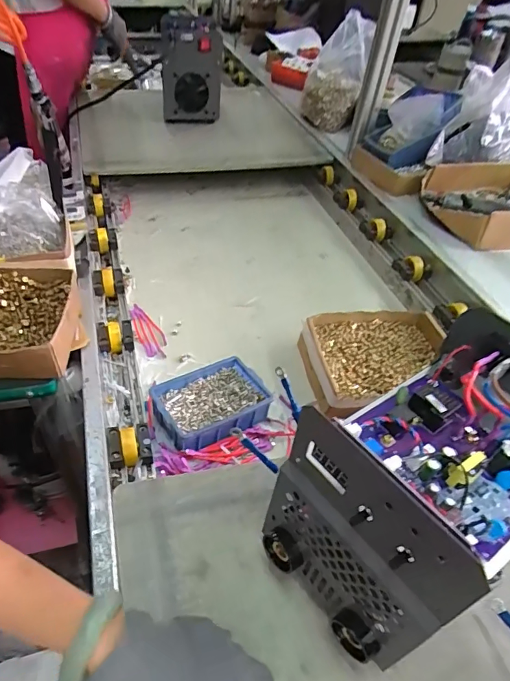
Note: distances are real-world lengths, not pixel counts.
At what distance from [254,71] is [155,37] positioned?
1069mm

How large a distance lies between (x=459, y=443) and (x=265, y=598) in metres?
0.212

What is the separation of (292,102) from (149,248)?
853 mm

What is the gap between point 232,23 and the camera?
6.589 feet

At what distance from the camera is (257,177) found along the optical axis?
1187 millimetres

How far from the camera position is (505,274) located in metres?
0.870

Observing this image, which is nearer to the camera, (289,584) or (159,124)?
(289,584)

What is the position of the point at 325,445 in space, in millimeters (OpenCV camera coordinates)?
(49, 76, 322)

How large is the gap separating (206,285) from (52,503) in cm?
51.2

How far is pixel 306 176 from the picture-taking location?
120.1 cm

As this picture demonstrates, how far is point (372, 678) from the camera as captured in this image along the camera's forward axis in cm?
34.3

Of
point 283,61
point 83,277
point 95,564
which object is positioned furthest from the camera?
point 283,61

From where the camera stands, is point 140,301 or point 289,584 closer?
point 289,584

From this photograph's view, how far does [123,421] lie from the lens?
56.6 centimetres

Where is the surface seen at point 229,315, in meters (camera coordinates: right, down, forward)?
(-0.049, -0.039, 0.822)

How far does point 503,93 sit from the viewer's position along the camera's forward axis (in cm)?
99.1

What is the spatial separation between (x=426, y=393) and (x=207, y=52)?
3.799 ft

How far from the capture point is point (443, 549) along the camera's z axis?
258mm

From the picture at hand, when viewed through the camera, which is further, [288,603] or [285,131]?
[285,131]

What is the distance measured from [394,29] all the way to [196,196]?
1.690 ft

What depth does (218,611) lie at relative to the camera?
1.208 ft

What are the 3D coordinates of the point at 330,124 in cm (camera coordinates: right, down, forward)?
(18.6, -55.0, 131.5)

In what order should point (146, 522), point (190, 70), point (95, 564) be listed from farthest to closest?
point (190, 70), point (146, 522), point (95, 564)
